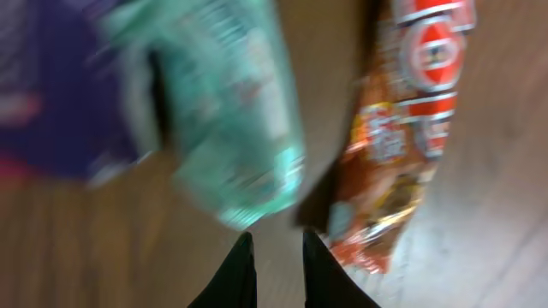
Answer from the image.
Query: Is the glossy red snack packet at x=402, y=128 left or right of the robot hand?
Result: right
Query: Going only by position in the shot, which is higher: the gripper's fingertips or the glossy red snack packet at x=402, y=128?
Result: the glossy red snack packet at x=402, y=128
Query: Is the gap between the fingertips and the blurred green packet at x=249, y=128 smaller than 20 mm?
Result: no
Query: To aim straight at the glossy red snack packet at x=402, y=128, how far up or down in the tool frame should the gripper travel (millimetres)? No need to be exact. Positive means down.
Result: -24
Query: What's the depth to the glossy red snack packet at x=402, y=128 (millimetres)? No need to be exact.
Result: 141
